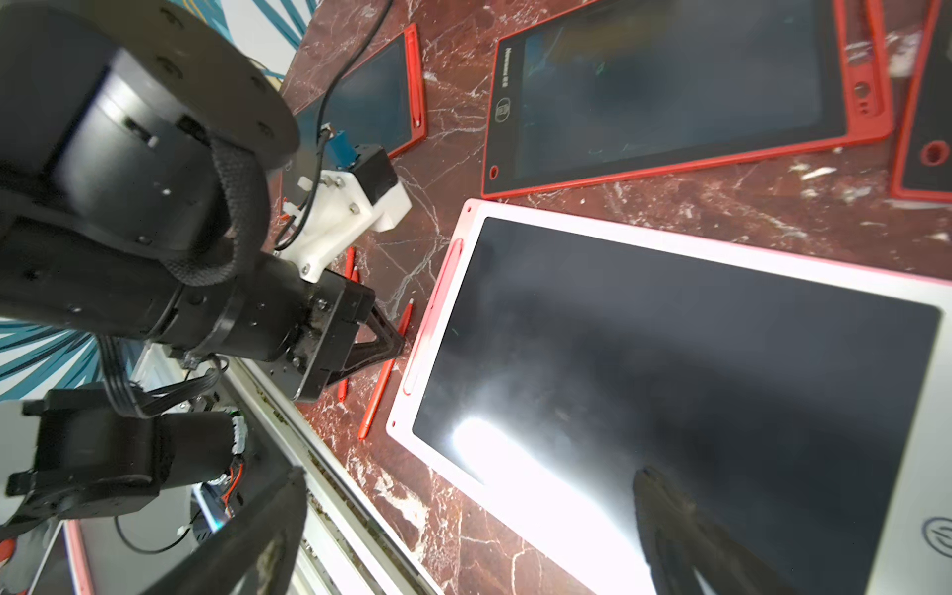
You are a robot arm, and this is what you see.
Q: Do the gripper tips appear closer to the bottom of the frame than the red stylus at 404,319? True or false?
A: true
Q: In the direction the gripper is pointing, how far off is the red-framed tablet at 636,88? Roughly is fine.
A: about 20 centimeters
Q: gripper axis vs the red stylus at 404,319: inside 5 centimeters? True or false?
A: false
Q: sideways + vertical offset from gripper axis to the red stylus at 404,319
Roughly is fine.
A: left: 6 centimeters, down: 6 centimeters
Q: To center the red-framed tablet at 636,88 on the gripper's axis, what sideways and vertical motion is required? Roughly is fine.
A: right: 11 centimeters, up: 10 centimeters
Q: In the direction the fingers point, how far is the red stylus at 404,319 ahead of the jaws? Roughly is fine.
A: about 18 centimeters
